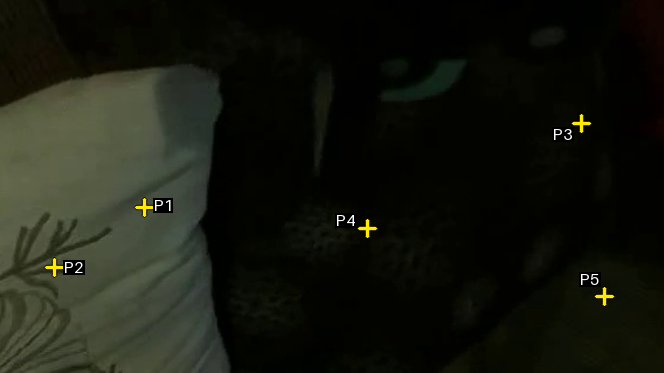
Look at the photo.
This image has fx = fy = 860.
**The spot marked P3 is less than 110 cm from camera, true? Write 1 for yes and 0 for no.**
1

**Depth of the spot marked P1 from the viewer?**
Approximately 42.8 cm

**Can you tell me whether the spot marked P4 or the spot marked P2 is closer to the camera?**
The spot marked P2

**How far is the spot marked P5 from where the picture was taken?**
Approximately 82.0 cm

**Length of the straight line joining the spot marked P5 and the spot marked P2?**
Approximately 56.4 cm

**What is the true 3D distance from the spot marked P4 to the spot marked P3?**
Approximately 22.5 cm

